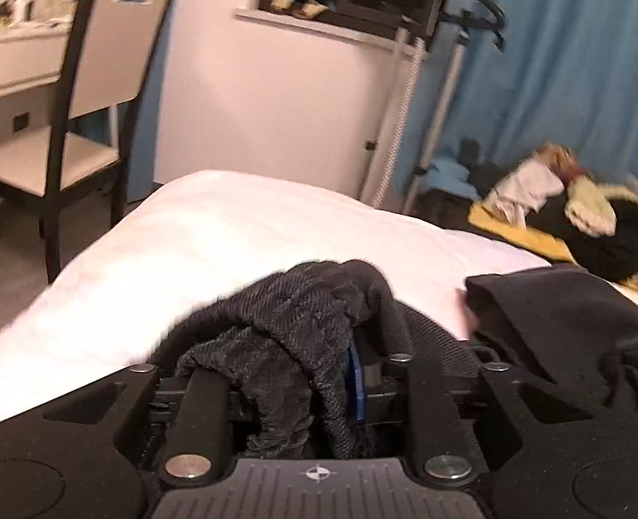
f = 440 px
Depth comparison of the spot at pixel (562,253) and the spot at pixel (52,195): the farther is the spot at pixel (562,253).
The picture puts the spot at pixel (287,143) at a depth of one hundred sixty-five centimetres.
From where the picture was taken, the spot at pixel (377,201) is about one hundred forty-two centimetres away.
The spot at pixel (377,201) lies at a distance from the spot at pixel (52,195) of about ninety-seven centimetres.
